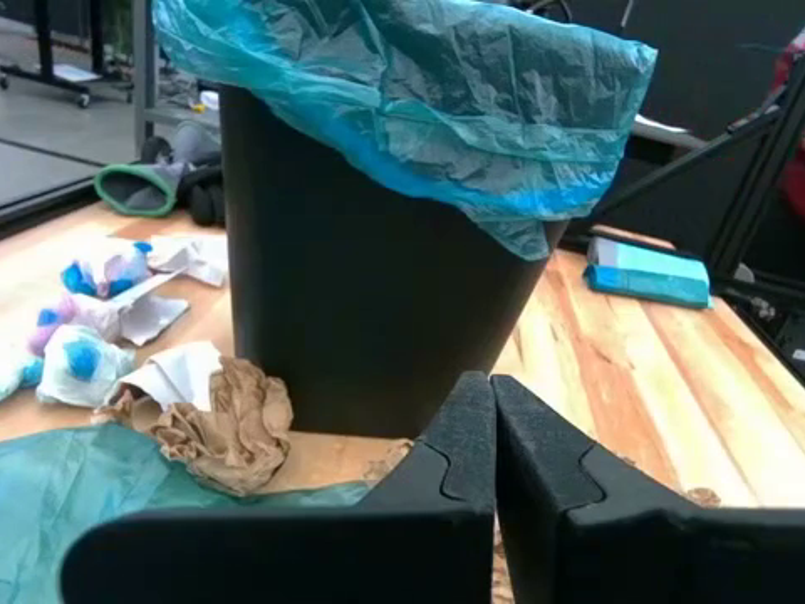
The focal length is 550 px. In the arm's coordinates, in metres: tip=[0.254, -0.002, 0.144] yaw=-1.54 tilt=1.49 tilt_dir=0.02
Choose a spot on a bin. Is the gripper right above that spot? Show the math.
Bin: pixel (374, 286)
Going straight down, the gripper lands: below the picture
Error right in the picture ≈ -0.034 m
Error up in the picture ≈ 0.112 m
Picture right, in the arm's axes = (cos(yaw), sin(yaw)) = (cos(-1.54), sin(-1.54)) = (0.031, -1.000)
Picture up, in the arm's axes = (-sin(yaw), cos(yaw)) = (1.000, 0.031)
Move = error right × picture right + error up × picture up = -0.034 × (0.031, -1.000) + 0.112 × (1.000, 0.031) = (0.111, 0.037) m
Target = tip + move = (0.254, -0.002) + (0.111, 0.037) = (0.365, 0.035) m
Distance to move = √(0.111² + 0.037²) = 0.117 m
Lined up (within 0.02 m)? 0.117 ≥ 0.02, so no
